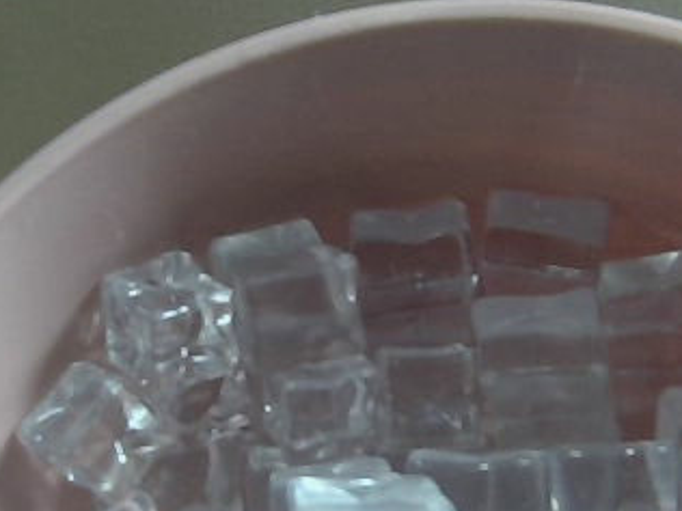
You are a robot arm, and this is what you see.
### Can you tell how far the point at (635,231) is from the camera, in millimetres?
Depth: 189 millimetres.

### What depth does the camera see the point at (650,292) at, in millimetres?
Close to 185 millimetres.

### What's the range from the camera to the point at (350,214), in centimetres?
About 19.5 centimetres.

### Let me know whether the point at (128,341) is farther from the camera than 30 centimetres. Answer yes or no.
no

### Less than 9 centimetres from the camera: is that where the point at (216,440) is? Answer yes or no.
no

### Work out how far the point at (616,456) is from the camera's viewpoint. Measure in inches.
I'd say 6.7 inches.

